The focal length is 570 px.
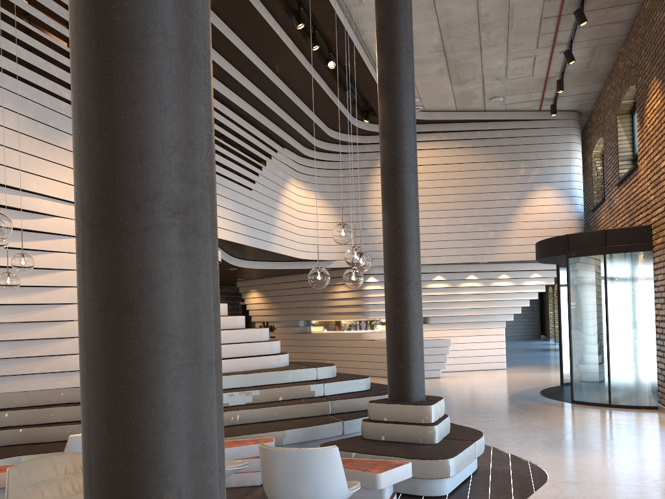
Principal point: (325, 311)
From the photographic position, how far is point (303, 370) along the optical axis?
24.3 feet

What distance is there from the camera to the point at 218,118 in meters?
9.47

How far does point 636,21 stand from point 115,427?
34.8 ft

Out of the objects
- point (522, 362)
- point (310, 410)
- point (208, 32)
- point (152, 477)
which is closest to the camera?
point (152, 477)

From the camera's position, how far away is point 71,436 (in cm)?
429

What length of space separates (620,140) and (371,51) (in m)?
5.00

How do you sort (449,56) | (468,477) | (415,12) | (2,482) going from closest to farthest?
1. (2,482)
2. (468,477)
3. (415,12)
4. (449,56)

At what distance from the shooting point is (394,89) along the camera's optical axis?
5643 mm

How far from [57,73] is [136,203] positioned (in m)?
5.54

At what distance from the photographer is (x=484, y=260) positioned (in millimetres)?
13419

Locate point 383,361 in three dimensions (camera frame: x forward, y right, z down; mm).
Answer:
(14078, 1417, 1231)

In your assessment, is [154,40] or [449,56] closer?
[154,40]

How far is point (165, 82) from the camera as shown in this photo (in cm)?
143

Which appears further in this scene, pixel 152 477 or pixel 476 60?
pixel 476 60

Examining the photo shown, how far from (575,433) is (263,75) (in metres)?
7.24

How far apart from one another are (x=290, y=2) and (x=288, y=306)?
9.09 m

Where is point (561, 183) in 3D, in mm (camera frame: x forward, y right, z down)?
(13309, 5476, -2972)

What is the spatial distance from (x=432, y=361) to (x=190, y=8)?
12.6 metres

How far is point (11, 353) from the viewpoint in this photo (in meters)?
5.82

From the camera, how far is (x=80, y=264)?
1.46 m

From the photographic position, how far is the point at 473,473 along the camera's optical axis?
220 inches

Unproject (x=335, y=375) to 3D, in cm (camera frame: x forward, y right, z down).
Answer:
(776, 13, 87)

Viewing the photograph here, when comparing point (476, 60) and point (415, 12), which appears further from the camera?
point (476, 60)
